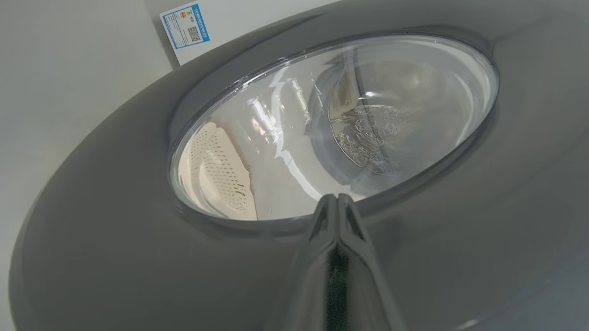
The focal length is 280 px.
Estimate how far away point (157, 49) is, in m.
0.521
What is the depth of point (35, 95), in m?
0.370
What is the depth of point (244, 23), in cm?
49.4
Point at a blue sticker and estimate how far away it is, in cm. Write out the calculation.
Pixel: (185, 25)
Endpoints: (179, 9), (191, 45)
Span in pixels = √((191 - 179)² + (45 - 9)²) = 38 px
Real span ≈ 7.3 cm
Distance from the camera = focal length · real span / span in pixels = 280 · 7.3 / 38 = 53.8 cm
